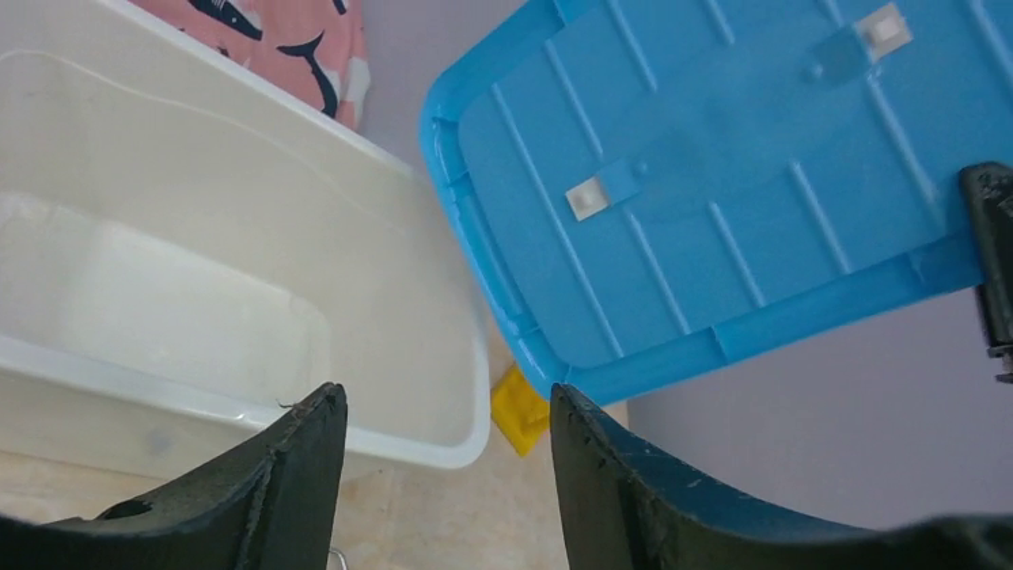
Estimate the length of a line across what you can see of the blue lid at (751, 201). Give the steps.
Actual span ≈ 27.0 cm
Edges: (443, 201), (962, 201)
Span in the image = 962 - 443 = 519 px
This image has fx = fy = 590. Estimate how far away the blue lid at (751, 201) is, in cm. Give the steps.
Distance = focal length · actual span / span in the image = 590 · 27.0 / 519 = 30.7 cm
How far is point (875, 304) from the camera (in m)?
0.274
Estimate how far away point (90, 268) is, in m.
0.433
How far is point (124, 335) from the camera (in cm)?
42.8
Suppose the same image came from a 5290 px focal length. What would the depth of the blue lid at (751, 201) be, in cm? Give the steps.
Distance = focal length · actual span / span in the image = 5290 · 27.0 / 519 = 275.2 cm
